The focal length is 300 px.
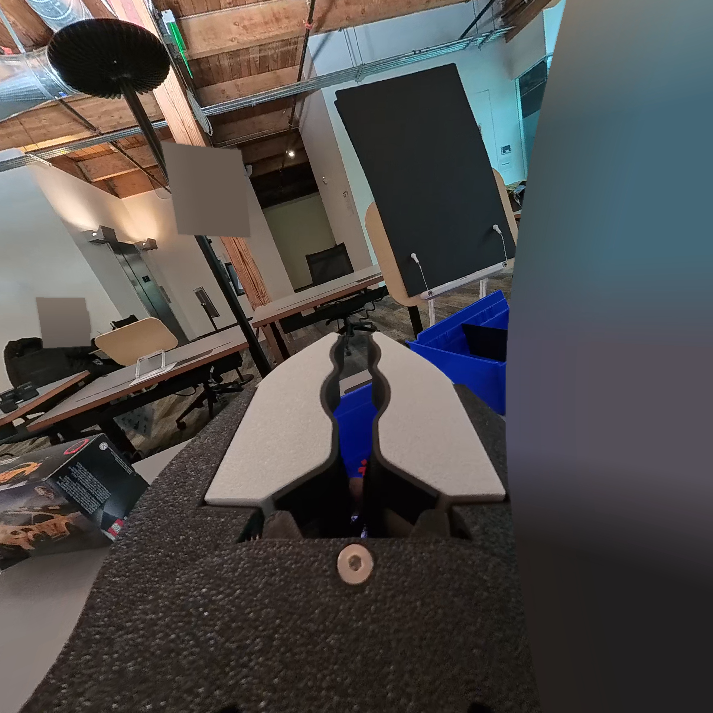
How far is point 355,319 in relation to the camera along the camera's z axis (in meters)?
4.237

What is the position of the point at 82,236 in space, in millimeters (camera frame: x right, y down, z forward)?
(-3644, -1596, 3986)

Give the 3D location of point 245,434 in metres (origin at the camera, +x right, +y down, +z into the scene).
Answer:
(-0.029, 0.020, 0.079)

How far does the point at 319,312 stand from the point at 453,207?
130.2 cm

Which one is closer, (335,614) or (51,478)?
(335,614)

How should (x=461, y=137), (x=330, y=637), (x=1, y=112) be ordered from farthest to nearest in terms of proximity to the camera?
(x=1, y=112) > (x=461, y=137) > (x=330, y=637)

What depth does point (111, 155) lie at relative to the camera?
4.843 metres

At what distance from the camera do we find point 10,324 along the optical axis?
377.0 centimetres

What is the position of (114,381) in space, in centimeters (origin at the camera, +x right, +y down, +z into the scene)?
(-151.0, 15.4, 187.0)

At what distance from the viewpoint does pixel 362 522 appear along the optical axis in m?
0.356

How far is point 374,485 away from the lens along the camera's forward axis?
0.077 meters

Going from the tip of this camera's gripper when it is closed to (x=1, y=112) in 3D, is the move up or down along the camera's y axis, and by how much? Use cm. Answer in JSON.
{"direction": "up", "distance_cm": 183.3}

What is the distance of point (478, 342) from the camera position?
24.62 inches

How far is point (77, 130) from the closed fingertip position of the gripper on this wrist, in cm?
539.4

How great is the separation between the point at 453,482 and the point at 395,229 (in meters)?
0.644

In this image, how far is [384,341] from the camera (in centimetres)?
11.7

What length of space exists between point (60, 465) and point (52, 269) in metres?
4.919

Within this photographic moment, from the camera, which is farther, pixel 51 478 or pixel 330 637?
pixel 51 478

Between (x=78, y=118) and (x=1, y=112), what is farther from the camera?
(x=78, y=118)

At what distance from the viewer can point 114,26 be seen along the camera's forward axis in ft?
3.399

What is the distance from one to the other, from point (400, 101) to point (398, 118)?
0.123 ft

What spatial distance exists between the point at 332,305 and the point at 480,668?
1.904 m

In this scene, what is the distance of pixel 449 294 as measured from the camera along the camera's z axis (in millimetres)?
3767

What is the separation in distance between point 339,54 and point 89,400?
4.981m

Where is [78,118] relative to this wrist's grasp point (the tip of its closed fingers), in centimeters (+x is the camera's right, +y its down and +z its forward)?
(-318.8, -272.0, 328.2)

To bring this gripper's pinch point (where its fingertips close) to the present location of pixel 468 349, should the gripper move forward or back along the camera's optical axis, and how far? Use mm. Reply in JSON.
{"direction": "forward", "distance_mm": 517}

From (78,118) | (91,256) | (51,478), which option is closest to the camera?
(51,478)
